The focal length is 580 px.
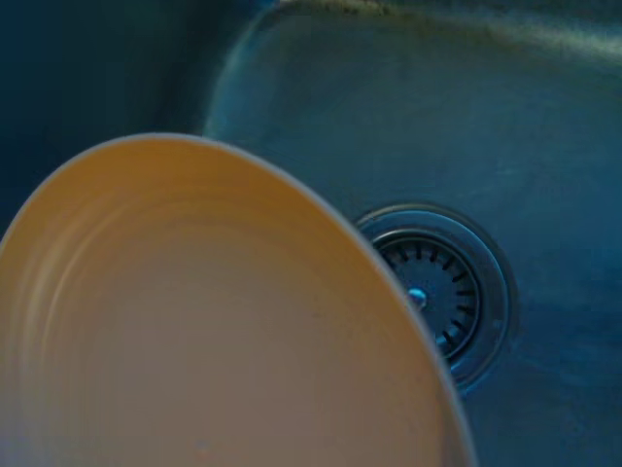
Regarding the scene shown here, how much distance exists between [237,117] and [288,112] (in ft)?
0.133

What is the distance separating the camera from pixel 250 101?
0.426 metres

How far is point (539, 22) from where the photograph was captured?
1.160 ft

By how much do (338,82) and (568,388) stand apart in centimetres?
24.3

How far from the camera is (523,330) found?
1.170ft

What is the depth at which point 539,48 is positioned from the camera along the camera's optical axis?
1.169 feet

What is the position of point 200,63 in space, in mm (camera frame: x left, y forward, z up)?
(84, 414, 122)

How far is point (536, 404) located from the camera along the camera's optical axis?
0.353 meters

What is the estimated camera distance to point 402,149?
0.384 metres

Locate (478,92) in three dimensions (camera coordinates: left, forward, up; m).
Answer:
(-0.100, 0.369, 0.091)

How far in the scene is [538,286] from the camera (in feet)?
1.161

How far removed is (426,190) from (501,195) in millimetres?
47

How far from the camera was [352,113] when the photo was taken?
39.7 centimetres

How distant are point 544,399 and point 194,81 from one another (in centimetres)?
31.2
